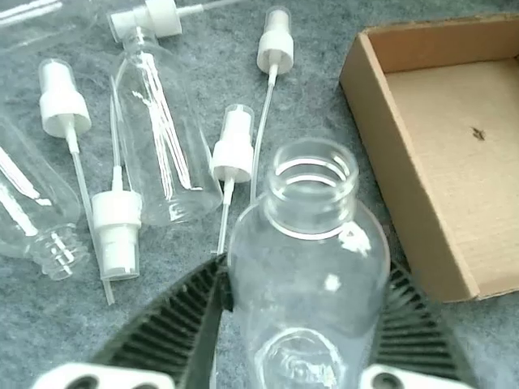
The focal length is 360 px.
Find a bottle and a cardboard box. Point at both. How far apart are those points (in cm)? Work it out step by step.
Bottle: at (280, 285), depth ≈ 10.4 cm
Cardboard box: at (431, 88), depth ≈ 25.7 cm
Difference across the image ≈ 14.9 cm
Depth difference = 25.7 - 10.4 = 15.3 cm
Total distance = sqrt(difference across the image^2 + depth difference^2) = sqrt(14.9^2 + 15.3^2) = 21.4 cm
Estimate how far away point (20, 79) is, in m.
0.216
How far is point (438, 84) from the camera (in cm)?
25.9
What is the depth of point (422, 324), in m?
0.091
